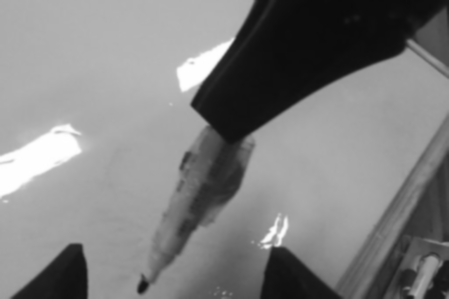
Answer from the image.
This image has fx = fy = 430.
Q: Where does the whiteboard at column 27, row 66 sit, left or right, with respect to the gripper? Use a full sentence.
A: Measured against the claw, the whiteboard at column 27, row 66 lies left.
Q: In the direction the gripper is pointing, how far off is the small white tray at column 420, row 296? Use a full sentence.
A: The axial distance from the jaws to the small white tray at column 420, row 296 is 27.8 cm.
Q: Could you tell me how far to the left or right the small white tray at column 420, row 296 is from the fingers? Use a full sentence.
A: For the fingers to line up with the small white tray at column 420, row 296, the hand should shift 26.4 cm right.
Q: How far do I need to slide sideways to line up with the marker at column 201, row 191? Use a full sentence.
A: The arm's lateral step to align the jaws with the marker at column 201, row 191 is 1.3 cm right.
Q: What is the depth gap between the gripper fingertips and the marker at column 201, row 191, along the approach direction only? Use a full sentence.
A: The along-axis distance from the fingertips to the marker at column 201, row 191 works out to 7.0 cm.
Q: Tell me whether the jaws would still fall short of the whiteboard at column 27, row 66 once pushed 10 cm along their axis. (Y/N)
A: Y
